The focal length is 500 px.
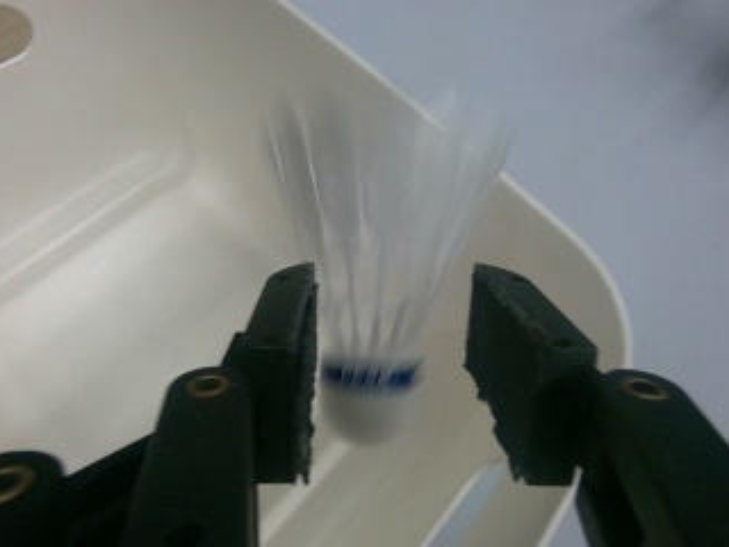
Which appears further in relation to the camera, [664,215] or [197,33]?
[664,215]

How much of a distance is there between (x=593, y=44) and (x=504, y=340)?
41.7 centimetres

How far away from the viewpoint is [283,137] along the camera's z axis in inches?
8.31

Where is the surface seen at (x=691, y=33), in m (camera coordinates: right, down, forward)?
(0.284, -0.209, 0.435)

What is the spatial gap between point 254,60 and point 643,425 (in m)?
0.18

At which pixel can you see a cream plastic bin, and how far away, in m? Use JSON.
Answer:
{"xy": [74, 229], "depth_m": 0.271}

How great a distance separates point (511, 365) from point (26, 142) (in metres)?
0.26

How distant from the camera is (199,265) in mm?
276

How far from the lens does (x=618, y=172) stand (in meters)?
0.36

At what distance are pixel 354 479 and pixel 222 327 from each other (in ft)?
0.34

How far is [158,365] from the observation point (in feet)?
0.82

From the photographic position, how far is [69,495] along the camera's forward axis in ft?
0.19

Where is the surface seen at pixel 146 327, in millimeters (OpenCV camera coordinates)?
(-115, 28, 258)

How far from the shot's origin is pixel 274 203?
266 mm

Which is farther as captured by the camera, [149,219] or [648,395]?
[149,219]

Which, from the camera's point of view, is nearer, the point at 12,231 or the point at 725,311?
the point at 12,231

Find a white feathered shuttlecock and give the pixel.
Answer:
(370,395)

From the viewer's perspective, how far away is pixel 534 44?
15.86 inches

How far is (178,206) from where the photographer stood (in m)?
0.29
